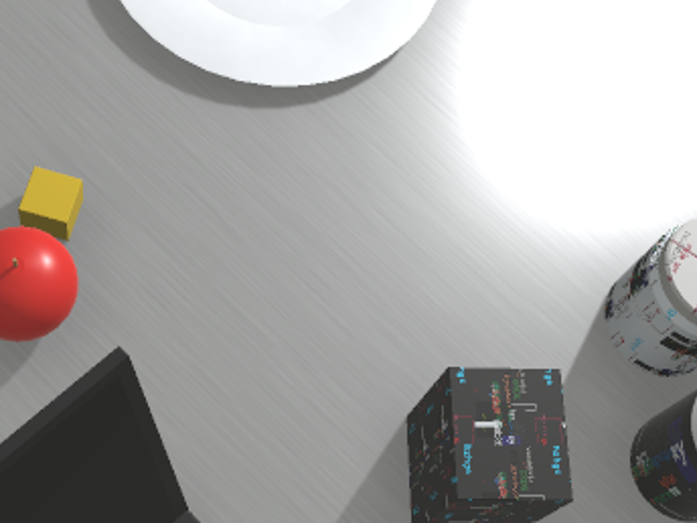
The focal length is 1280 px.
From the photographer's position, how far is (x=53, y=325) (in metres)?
0.799

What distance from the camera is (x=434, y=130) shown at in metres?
0.935

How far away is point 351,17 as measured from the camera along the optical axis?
94.9 centimetres

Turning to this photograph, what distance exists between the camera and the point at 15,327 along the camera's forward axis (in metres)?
0.784

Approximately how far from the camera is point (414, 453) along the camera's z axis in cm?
82.7

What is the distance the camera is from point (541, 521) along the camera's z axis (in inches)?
33.27

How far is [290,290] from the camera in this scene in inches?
34.37

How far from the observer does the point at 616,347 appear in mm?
890
